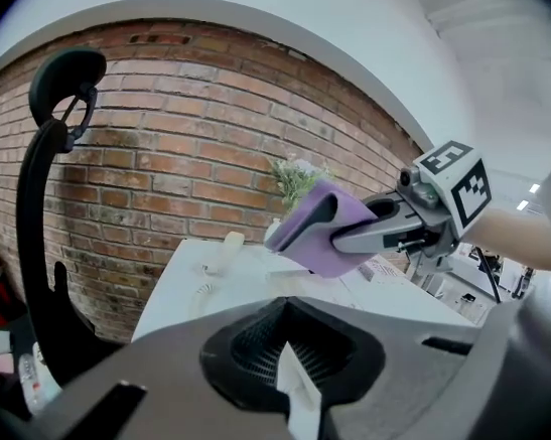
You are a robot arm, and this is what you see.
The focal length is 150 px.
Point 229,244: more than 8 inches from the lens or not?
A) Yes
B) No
A)

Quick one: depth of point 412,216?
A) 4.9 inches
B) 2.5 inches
A)

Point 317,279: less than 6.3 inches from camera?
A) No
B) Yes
A)

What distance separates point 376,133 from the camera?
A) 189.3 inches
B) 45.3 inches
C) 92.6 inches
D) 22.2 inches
D)

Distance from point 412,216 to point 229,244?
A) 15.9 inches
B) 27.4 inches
A)

